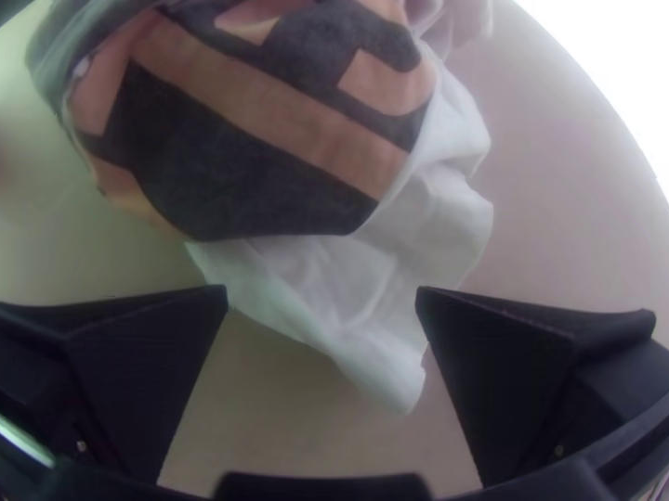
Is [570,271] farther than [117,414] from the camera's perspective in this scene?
Yes

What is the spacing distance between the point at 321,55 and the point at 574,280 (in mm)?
210

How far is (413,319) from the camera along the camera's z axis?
139 millimetres

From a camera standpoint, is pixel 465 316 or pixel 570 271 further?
pixel 570 271

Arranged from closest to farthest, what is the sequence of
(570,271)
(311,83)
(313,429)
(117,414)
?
(117,414)
(311,83)
(313,429)
(570,271)

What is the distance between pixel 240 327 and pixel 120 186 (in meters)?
0.09

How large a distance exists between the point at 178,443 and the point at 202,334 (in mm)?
85

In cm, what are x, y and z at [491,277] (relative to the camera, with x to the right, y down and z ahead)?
(8.7, 1.7, 16.4)

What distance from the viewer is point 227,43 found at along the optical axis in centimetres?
6.3

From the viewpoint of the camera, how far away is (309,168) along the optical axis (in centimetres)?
8.2

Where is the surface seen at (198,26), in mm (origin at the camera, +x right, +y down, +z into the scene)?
(-34, -56, 60)

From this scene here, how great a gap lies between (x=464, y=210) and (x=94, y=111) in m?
0.15

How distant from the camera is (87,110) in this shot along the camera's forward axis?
2.55 inches

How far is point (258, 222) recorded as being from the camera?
3.54 inches

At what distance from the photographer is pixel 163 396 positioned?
0.07m

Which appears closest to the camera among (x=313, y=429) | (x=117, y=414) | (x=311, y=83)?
(x=117, y=414)

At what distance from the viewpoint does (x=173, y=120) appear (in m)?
0.07

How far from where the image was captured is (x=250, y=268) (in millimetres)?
125

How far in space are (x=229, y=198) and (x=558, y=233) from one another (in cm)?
20.7

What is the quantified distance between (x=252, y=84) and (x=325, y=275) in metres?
0.08

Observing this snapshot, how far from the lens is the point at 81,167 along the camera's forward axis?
5.91 inches

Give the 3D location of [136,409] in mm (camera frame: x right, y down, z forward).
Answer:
(-44, 38, 56)

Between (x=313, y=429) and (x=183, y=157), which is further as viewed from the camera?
(x=313, y=429)
